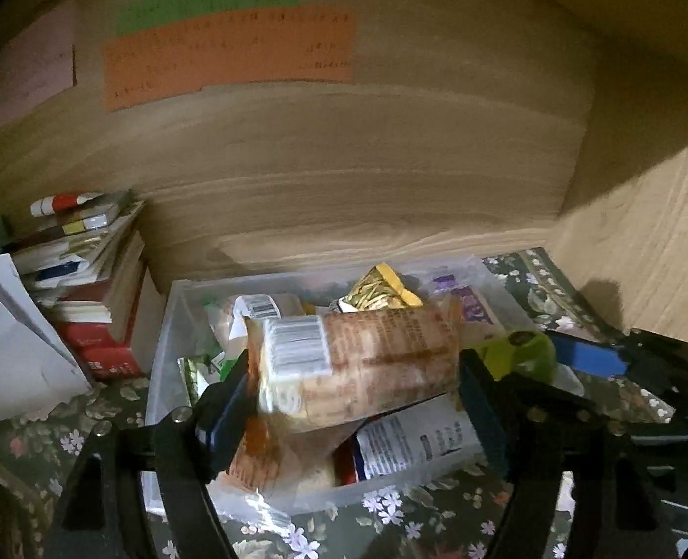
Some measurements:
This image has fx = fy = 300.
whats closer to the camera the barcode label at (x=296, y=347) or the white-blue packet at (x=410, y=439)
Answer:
The barcode label.
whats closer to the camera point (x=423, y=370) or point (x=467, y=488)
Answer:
Point (x=423, y=370).
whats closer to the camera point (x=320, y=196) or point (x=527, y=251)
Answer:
Point (x=320, y=196).
